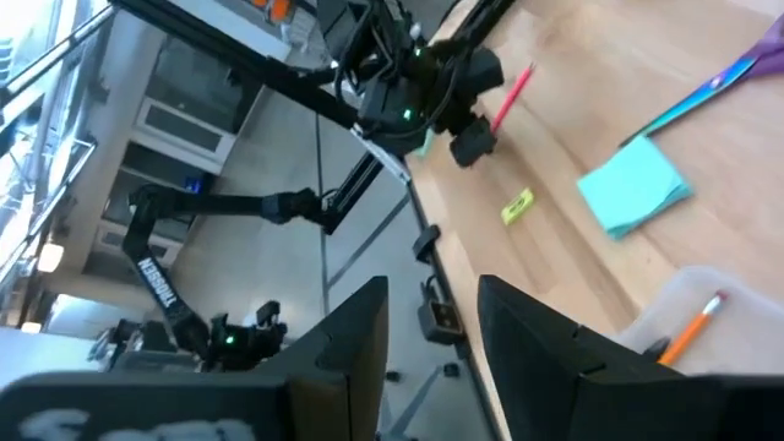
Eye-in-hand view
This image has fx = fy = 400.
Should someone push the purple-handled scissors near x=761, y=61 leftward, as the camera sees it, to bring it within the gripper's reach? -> Yes.
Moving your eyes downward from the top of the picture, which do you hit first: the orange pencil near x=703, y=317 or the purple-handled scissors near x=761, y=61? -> The purple-handled scissors.
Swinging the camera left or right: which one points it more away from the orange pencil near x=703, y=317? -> Left.
